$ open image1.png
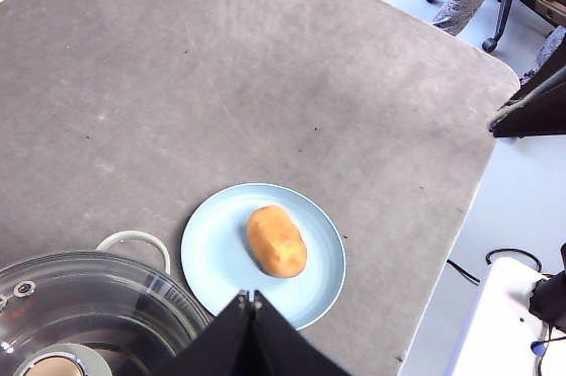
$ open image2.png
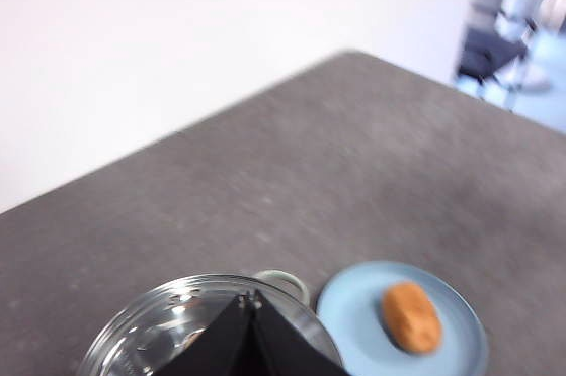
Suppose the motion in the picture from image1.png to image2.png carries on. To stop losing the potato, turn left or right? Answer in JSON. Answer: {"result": "right"}
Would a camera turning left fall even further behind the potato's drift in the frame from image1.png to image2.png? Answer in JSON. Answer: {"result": "yes"}
